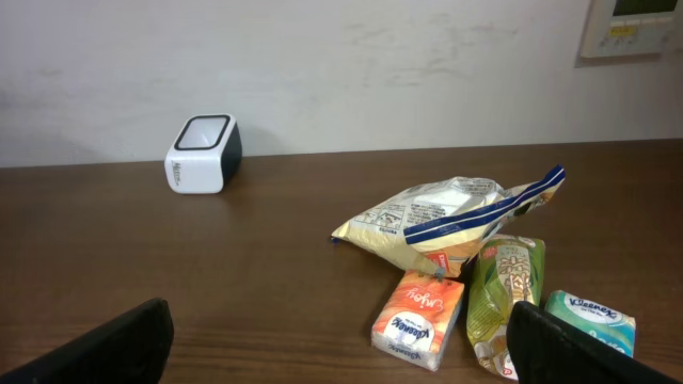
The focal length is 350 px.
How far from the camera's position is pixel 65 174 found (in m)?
0.641

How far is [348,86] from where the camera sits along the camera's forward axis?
0.581 metres

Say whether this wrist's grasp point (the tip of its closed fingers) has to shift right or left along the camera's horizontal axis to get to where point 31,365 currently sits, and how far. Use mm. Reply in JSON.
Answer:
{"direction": "left", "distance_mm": 53}

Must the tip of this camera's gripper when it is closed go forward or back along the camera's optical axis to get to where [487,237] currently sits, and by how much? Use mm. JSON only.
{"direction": "forward", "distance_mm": 160}

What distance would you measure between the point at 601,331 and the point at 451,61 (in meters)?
0.433

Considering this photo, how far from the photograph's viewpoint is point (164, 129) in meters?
0.638

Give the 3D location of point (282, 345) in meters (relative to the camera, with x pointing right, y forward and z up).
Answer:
(-0.047, 0.288, -0.129)

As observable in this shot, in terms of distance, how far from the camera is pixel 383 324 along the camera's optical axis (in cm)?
26.9

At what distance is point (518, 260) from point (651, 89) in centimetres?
50.7

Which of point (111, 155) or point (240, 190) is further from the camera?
point (111, 155)

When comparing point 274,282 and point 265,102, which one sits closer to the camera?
point 274,282

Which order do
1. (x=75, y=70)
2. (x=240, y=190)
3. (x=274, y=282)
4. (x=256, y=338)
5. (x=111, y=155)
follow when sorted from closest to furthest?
(x=256, y=338)
(x=274, y=282)
(x=240, y=190)
(x=75, y=70)
(x=111, y=155)

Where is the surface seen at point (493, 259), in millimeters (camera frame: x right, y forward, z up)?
(125, 279, -56)

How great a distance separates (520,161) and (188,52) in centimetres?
56.9

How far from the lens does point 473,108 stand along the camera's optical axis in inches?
23.02

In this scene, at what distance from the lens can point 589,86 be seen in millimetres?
554

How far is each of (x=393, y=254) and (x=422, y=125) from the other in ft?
1.088

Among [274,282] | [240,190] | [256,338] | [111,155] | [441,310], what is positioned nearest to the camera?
[441,310]

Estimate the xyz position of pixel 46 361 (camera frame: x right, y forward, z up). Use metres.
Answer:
(-0.052, 0.061, -0.030)

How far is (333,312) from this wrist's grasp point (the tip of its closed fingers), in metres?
0.233

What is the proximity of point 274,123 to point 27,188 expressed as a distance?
443 millimetres

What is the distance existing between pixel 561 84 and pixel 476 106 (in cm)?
13.4

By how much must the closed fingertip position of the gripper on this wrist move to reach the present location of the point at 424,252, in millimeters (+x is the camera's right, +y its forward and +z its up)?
(64, 164, -11)

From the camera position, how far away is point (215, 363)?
27.8 cm

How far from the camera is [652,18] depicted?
494mm

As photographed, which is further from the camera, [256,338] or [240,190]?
[240,190]

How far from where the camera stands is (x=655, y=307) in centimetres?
29.4
